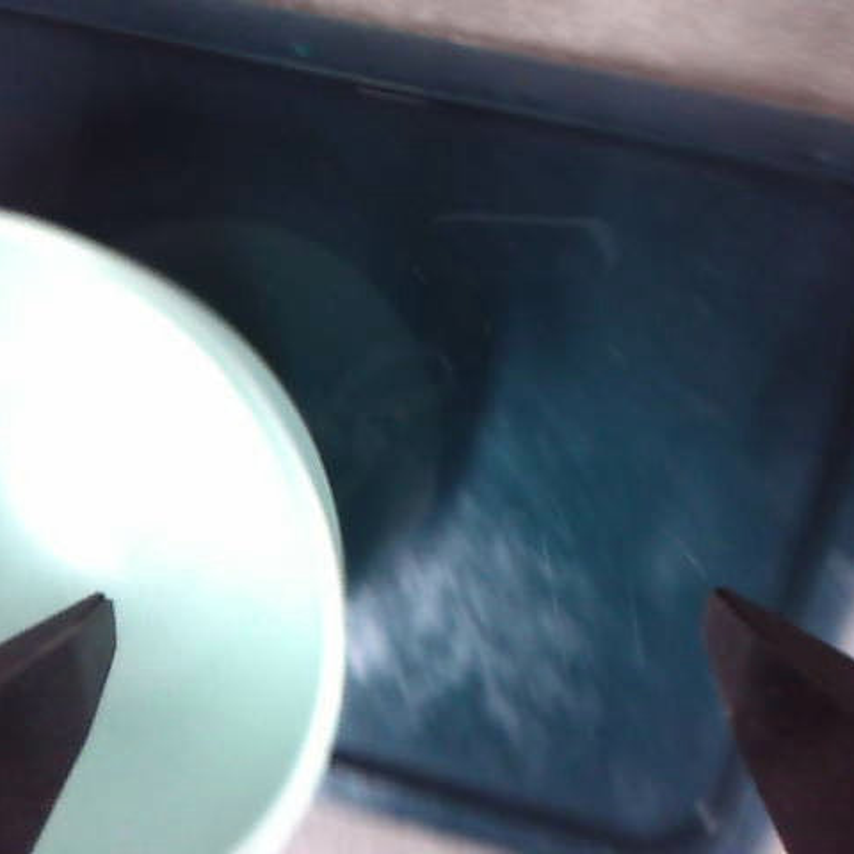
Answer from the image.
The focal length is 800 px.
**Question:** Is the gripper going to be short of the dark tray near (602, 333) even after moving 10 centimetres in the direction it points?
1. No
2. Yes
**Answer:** 1

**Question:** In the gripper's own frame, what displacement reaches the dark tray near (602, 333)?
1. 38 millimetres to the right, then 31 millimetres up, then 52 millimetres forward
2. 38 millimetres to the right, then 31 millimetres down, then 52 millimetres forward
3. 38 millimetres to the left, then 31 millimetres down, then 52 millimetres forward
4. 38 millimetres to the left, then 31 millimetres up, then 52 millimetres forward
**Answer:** 1

